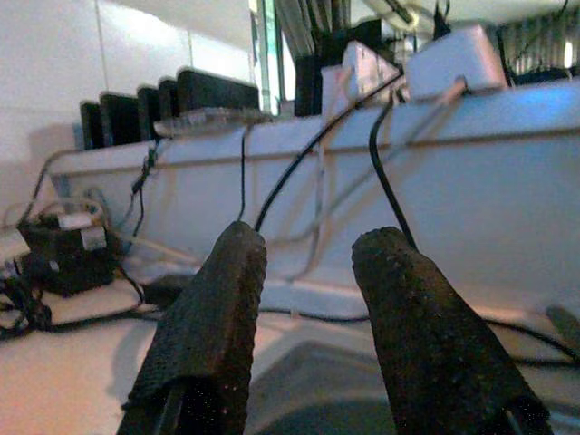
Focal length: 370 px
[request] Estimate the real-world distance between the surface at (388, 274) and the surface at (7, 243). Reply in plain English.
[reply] Around 70 centimetres.
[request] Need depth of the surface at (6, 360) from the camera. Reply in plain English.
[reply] Looks like 40 centimetres.
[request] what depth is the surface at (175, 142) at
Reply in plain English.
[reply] It's 52 centimetres away.
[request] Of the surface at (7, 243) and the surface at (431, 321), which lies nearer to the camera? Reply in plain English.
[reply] Pretty sure it's the surface at (431, 321).
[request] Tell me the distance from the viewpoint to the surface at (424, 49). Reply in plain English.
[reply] I'd say 31 centimetres.
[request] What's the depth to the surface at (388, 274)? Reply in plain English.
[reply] 8 centimetres, roughly.
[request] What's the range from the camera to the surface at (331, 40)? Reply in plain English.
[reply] 44 centimetres, roughly.
